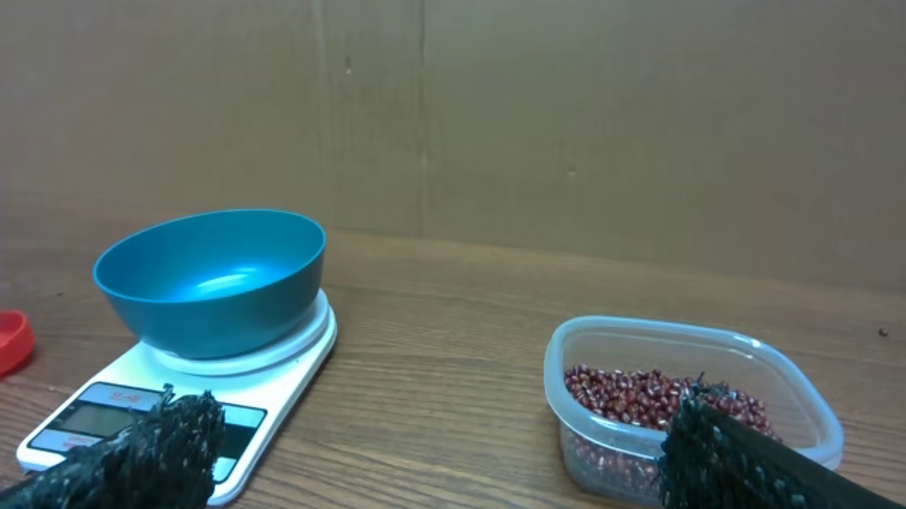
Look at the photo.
**Question:** How far must the jaws travel forward to reach the level of the white scale at [259, 381] in centimeters?
**Answer:** 20 cm

**Question:** Tell the distance of the fingers tips to the bowl at [208, 280]. (in centimeters)
**Answer:** 40 cm

**Question:** Left of the end effector or right of it, where's the white scale at [259, 381]?
**Answer:** left

